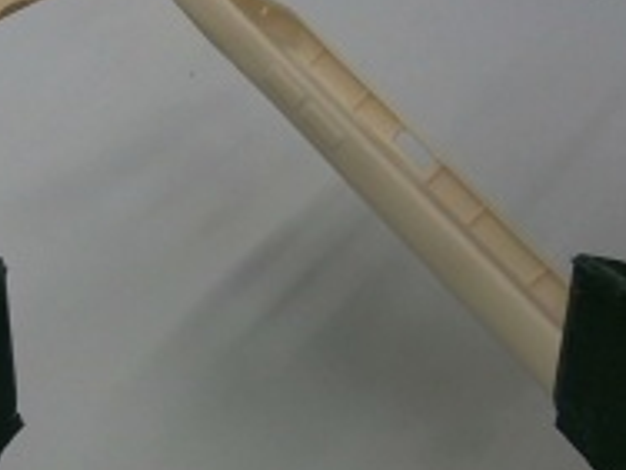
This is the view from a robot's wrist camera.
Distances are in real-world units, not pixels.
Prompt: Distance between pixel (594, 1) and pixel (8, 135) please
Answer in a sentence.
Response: That's roughly 13.7 inches.

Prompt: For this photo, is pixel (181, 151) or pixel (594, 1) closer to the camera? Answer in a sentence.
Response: Pixel (181, 151) is closest.

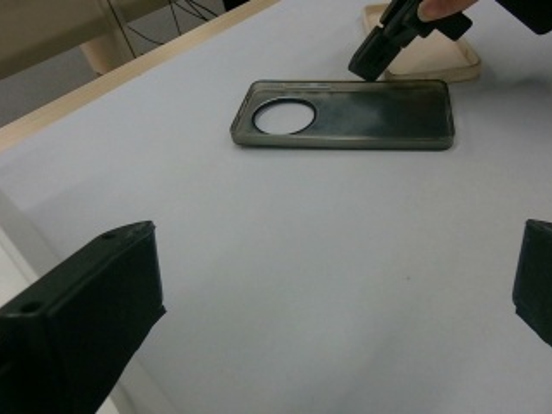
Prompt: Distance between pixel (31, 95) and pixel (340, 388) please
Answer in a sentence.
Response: That's roughly 95.7 inches.

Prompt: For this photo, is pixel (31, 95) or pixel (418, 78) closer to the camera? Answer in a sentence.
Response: Pixel (418, 78) is closest.

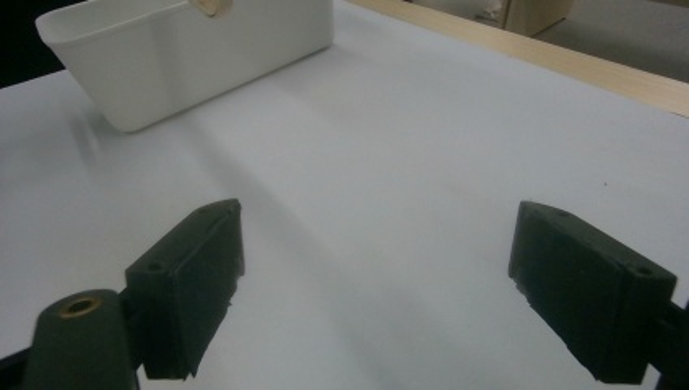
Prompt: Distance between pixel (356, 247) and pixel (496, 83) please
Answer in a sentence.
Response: That's roughly 8.8 inches.

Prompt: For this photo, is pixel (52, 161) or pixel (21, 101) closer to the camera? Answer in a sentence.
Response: Pixel (52, 161) is closest.

